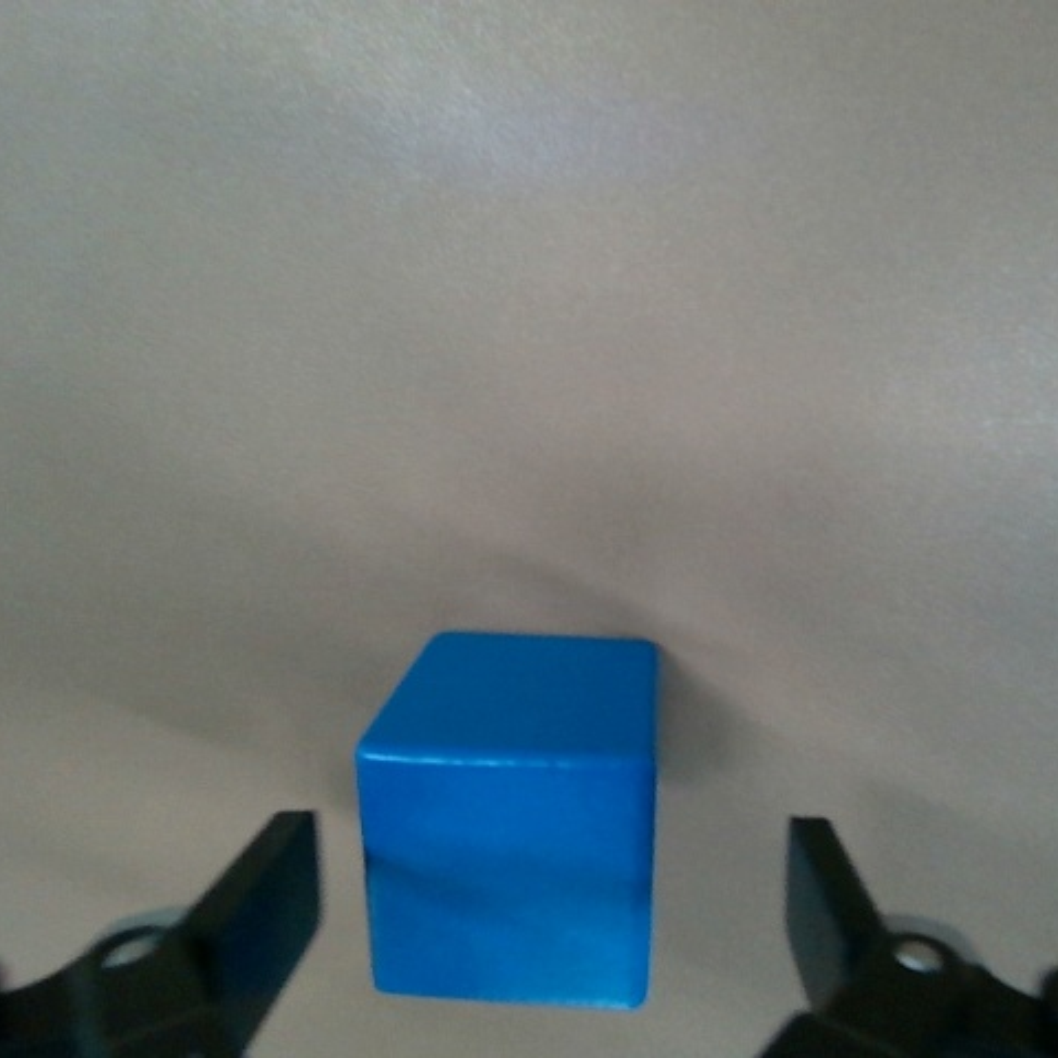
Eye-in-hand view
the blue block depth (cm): 13.7
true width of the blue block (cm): 4.8
